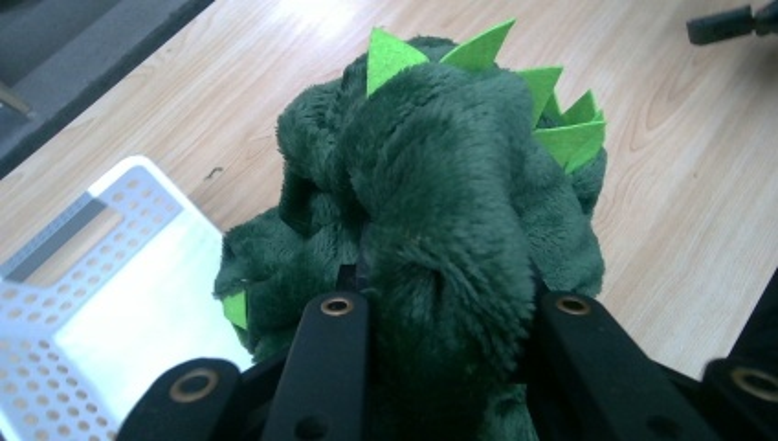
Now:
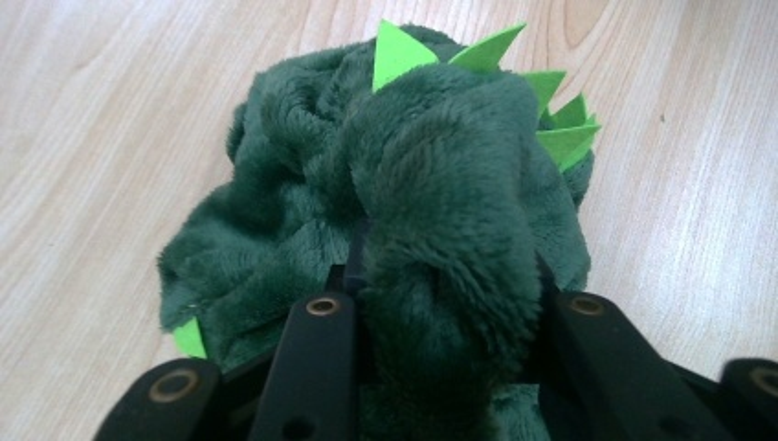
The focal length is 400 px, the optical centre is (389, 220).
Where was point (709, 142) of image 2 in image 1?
[722, 192]
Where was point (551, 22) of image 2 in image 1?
[640, 114]
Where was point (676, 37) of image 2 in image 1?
[712, 136]
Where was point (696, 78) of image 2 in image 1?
[720, 159]
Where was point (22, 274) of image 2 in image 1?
hidden
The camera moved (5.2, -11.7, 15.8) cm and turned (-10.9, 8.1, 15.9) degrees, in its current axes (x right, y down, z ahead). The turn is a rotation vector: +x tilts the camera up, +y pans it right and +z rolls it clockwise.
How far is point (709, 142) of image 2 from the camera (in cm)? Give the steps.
In image 1: (722, 192)
Lens distortion: small
With the camera's turn undone = (722, 192) rotated by (10.9, -8.1, -15.9) degrees = (621, 41)
Disparity in y = 41 - 142 = -101 px
Pixels from centre = 41 - 220 = -179 px
Depth = (focal length * move down - pixels from centre * move ahead) / disparity = (400 * (-11.7) - (-179) * 15.8) / (-101) = (-4680 - (-2828.2)) / (-101) = -1851.8 / (-101) = 18.3 cm
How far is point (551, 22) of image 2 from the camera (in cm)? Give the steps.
In image 1: (640, 114)
Lens distortion: small
With the camera's turn undone = (640, 114) rotated by (10.9, -8.1, -15.9) degrees = (537, -21)
Disparity in y = -21 - 22 = -43 px
Pixels from centre = -21 - 220 = -241 px
Depth = (focal length * move down - pixels from centre * move ahead) / disparity = (400 * (-11.7) - (-241) * 15.8) / (-43) = (-4680 - (-3807.8)) / (-43) = -872.2 / (-43) = 20.3 cm
